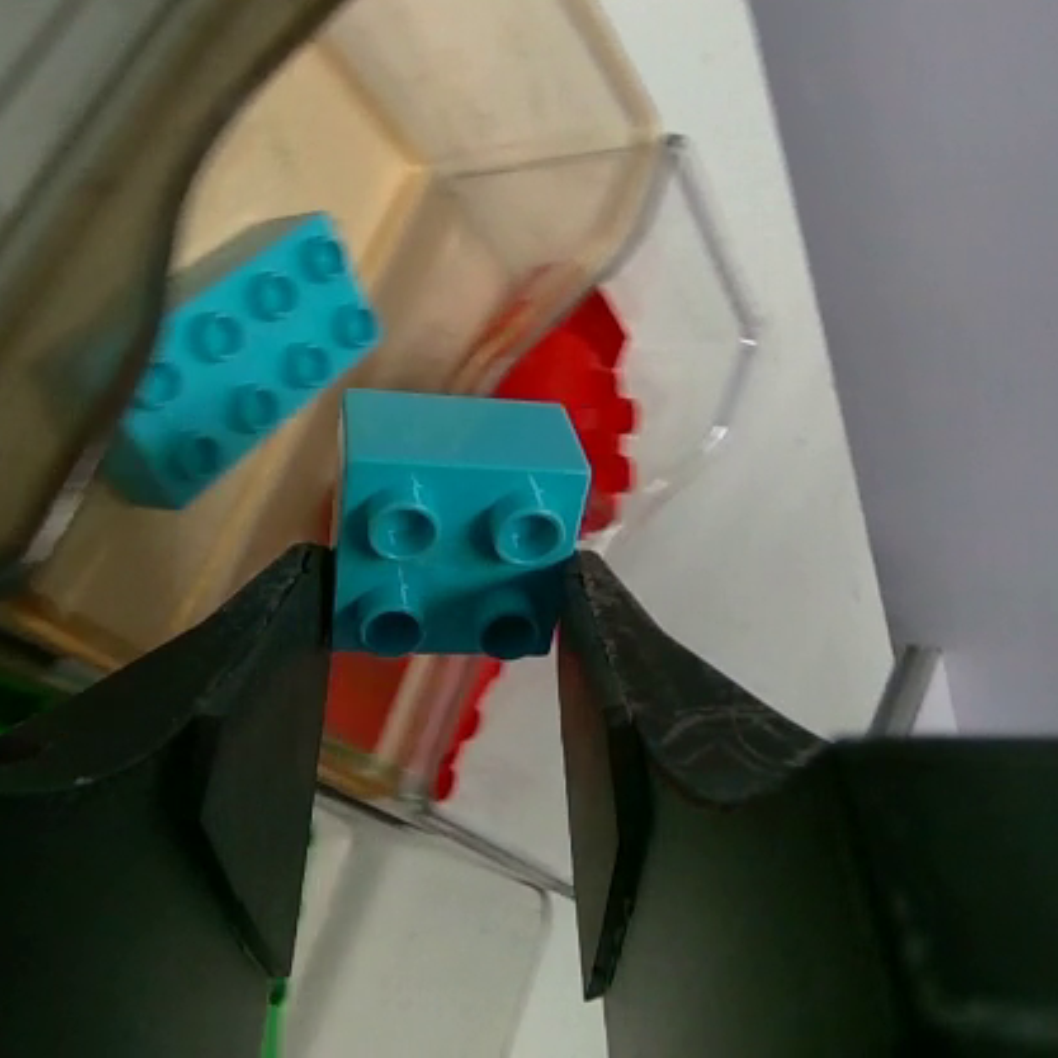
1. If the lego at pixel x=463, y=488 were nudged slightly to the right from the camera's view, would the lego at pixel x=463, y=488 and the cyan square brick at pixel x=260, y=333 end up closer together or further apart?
further apart
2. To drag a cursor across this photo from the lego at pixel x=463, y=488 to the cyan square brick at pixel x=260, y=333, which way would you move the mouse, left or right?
left
